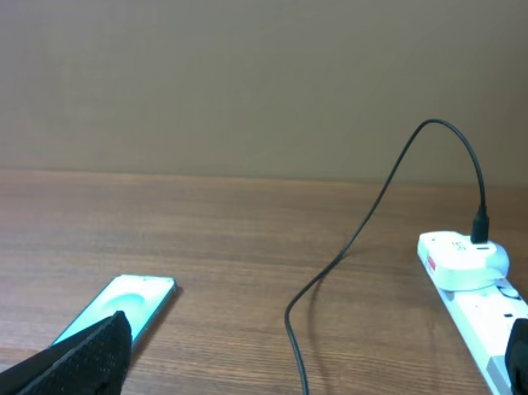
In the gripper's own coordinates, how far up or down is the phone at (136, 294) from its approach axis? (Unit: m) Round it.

The TCP, moving up or down in the gripper's frame to center on the phone at (136, 294), needs to go 0.17 metres down.

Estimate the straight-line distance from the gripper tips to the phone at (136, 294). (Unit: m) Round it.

Measured from the fingertips, the phone at (136, 294) is 0.33 metres away.

